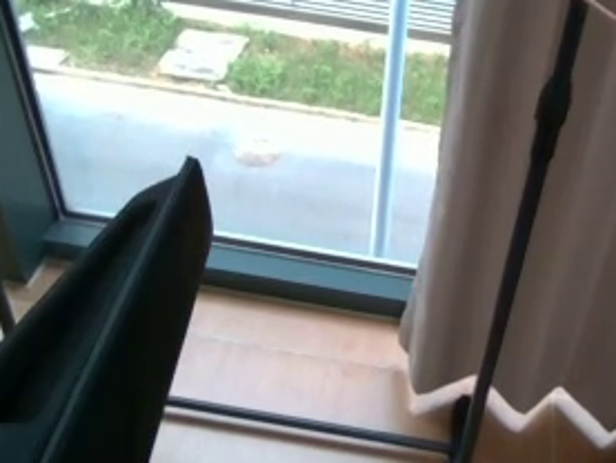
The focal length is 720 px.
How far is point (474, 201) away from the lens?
3.420ft

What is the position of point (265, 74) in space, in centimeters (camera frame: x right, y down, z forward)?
(-7.1, -28.5, 132.8)

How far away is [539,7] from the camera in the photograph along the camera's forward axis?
2.761 ft

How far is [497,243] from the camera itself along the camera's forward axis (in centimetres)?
108.0

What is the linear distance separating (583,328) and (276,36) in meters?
0.724

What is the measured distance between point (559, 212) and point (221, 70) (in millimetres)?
668

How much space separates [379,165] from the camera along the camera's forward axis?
1.404 metres

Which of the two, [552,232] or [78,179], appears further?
[78,179]

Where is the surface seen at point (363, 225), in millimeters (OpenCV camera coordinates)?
(118, -13, 1470)

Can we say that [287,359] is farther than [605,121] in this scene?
Yes

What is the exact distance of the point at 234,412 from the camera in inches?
48.84

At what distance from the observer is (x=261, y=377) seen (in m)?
1.314

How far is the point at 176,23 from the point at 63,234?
563 millimetres

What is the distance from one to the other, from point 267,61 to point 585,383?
0.817m

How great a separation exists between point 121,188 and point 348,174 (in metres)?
0.507

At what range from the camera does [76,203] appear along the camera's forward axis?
1679 mm

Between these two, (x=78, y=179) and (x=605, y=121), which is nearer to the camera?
(x=605, y=121)

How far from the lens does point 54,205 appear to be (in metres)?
1.656

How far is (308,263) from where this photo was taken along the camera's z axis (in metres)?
1.501

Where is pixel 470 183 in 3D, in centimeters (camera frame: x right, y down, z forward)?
(23.8, -7.1, 102.6)

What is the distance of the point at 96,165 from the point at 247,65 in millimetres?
448
